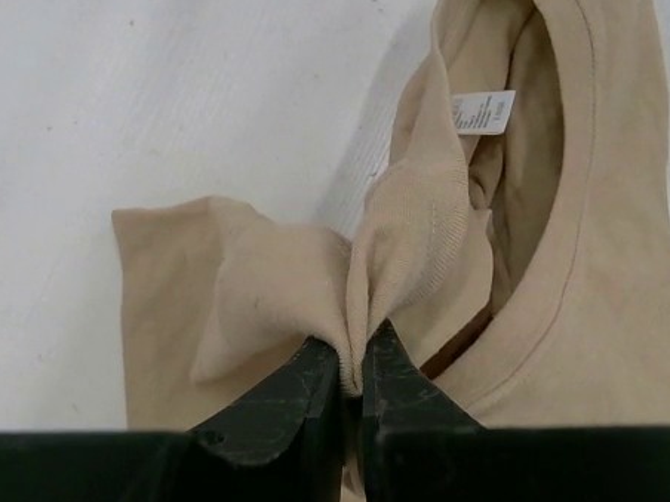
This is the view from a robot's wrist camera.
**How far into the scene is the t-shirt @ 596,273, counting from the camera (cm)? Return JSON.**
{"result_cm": 24.7}

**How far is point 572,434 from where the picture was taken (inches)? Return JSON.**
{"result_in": 1.3}

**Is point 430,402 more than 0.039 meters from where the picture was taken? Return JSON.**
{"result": true}

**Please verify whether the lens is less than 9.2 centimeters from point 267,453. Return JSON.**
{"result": true}

